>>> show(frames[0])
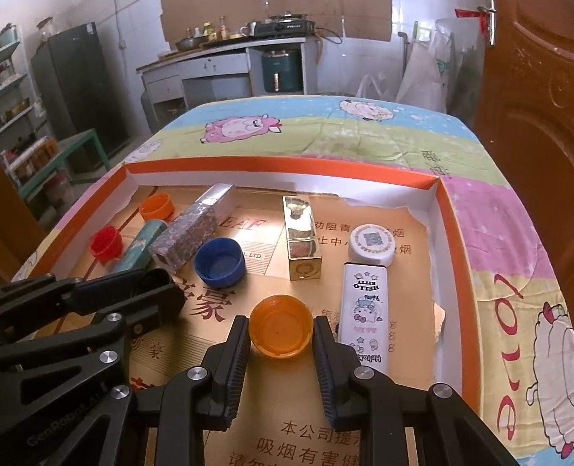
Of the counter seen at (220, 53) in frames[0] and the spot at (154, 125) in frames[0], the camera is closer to the counter seen at (220, 53) in frames[0].
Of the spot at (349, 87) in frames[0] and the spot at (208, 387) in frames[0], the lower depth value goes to the spot at (208, 387) in frames[0].
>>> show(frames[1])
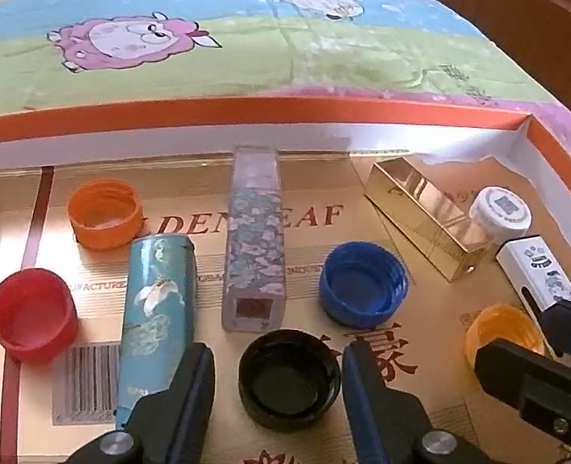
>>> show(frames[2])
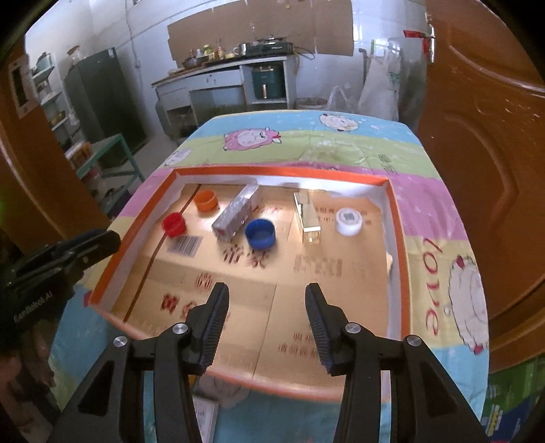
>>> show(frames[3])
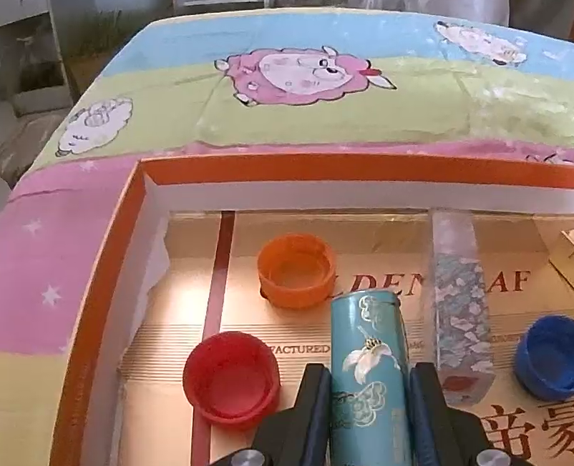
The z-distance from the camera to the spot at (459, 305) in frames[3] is 5.3 in.
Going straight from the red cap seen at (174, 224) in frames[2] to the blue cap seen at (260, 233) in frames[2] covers 4.4 in.
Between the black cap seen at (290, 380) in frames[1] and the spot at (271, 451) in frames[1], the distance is 0.9 in.
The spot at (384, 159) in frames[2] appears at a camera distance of 12.0 in.
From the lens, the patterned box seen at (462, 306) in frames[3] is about 5.3 in away.
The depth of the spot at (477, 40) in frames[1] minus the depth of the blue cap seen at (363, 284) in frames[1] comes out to 10.1 in.
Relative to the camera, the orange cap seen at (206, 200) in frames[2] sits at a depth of 10.7 in.
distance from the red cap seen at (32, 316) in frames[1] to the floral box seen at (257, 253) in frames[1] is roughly 3.1 in
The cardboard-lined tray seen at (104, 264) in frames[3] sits 5.8 in from the camera.
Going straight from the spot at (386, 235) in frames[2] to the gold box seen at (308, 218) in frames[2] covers 3.4 in.
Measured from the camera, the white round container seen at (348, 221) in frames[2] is 8.1 in away.
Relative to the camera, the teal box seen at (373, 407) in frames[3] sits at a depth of 4.1 in.
